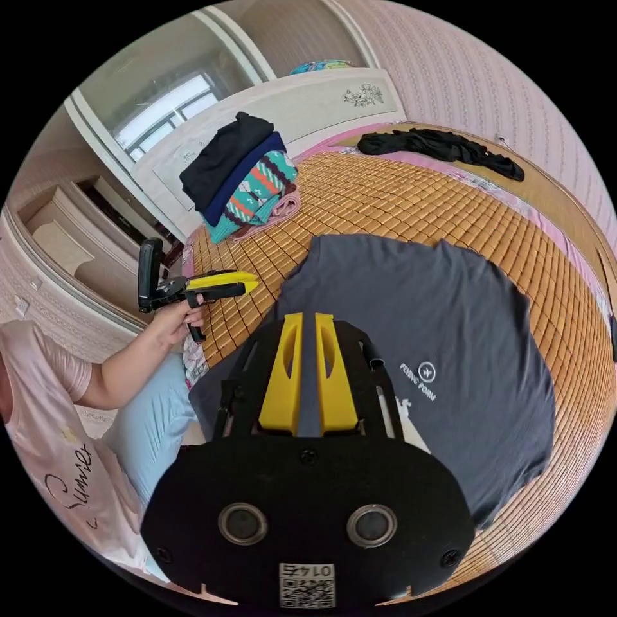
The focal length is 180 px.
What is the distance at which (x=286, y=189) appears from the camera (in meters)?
0.43

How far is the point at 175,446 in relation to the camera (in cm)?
28.3

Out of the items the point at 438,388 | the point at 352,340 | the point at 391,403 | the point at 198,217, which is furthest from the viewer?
the point at 198,217

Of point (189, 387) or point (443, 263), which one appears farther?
point (189, 387)

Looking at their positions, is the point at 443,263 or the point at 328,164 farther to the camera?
the point at 328,164

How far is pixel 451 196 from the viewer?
299 mm

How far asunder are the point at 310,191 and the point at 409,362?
557 mm

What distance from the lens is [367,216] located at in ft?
1.13

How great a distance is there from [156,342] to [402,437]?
0.33 meters

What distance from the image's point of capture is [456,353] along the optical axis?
18.3 cm

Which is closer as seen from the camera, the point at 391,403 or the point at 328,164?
the point at 391,403

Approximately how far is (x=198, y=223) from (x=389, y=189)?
0.91m

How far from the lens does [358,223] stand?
13.56 inches

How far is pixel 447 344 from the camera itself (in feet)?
0.63

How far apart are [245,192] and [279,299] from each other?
0.29 m

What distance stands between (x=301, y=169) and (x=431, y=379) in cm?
88.3

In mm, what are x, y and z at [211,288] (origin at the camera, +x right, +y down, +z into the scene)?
(-139, -39, 236)

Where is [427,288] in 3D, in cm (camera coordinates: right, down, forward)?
(18.0, -4.1, 23.5)

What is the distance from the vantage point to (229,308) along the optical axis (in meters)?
0.36

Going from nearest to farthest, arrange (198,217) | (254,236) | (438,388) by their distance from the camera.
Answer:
(438,388) → (254,236) → (198,217)

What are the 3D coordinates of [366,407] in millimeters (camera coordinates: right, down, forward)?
(22, 35, 62)

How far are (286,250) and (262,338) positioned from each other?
331 millimetres

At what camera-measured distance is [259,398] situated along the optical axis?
6.6 centimetres
